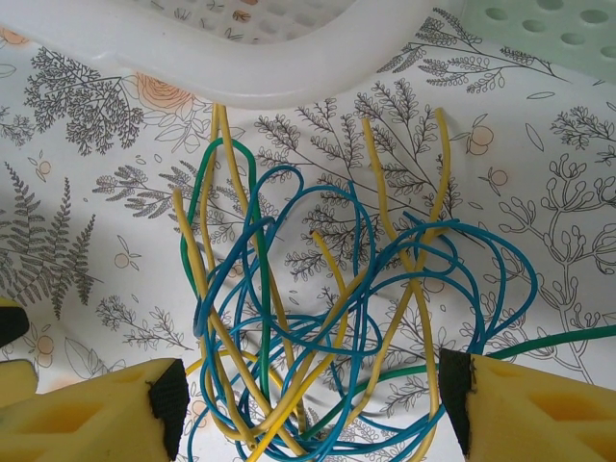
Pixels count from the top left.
1. Should a centred tool travel away from or towards the left side of the frame to grab the teal basket at (565,33)?
away from
2. If the photo were rotated a quarter turn clockwise, would the teal basket at (565,33) end up nearer the top or bottom?
bottom
